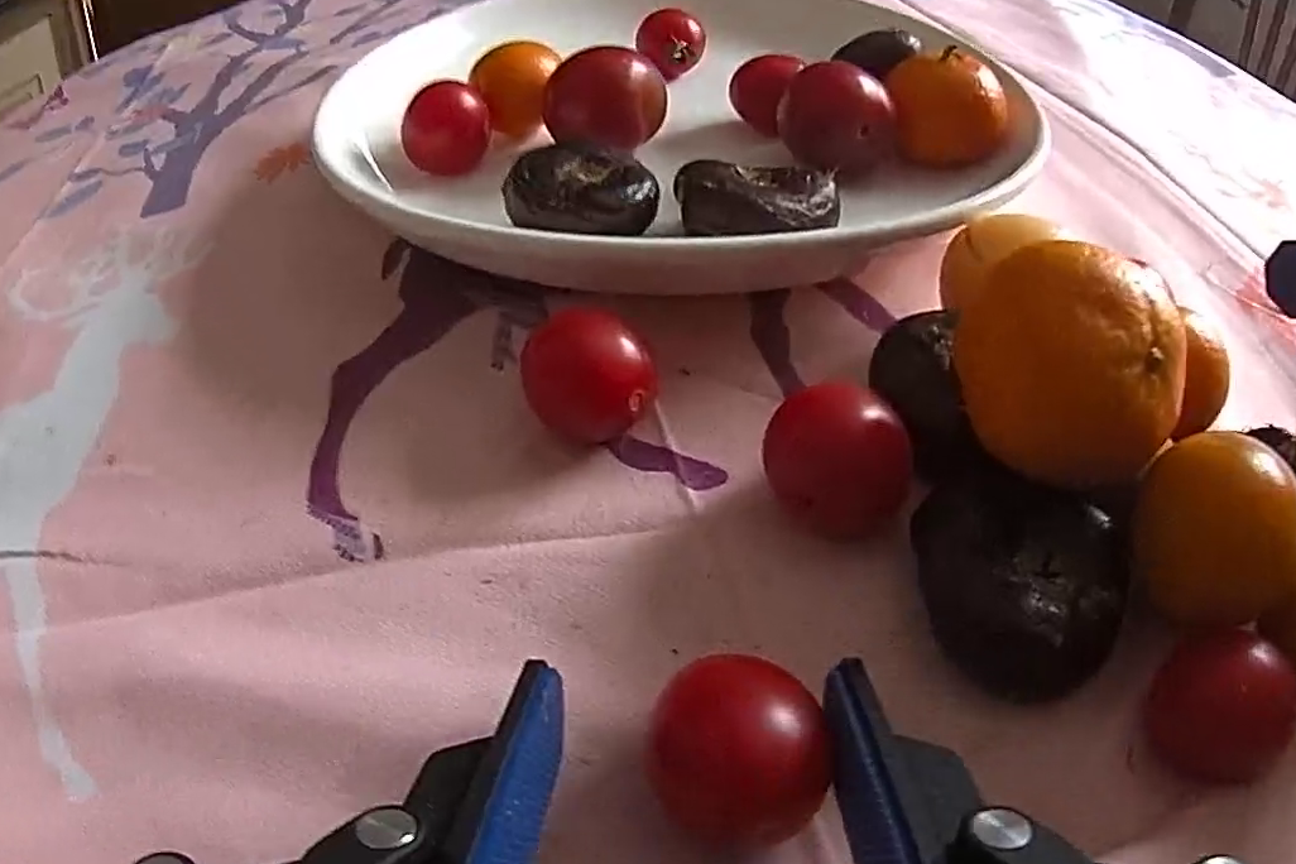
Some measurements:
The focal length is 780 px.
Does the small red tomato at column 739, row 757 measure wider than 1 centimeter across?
Yes
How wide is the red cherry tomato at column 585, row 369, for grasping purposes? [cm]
The red cherry tomato at column 585, row 369: about 2.7 centimeters.
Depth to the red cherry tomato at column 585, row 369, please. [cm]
I'd estimate 16.0 centimeters.
